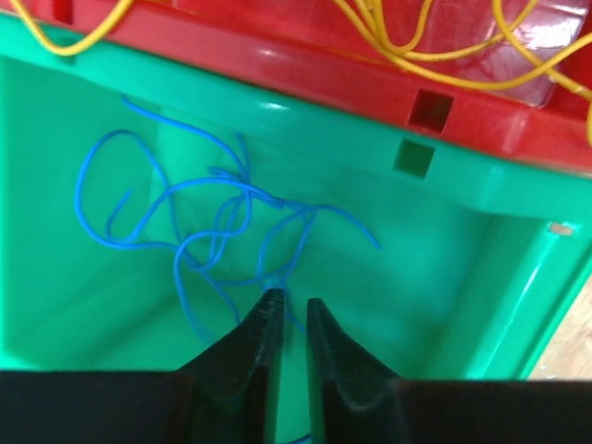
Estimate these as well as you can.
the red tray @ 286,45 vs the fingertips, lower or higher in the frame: Higher
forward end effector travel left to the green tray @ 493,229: 1 inch
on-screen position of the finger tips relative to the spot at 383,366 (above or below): Above
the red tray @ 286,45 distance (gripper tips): 3 inches
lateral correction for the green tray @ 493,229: Right
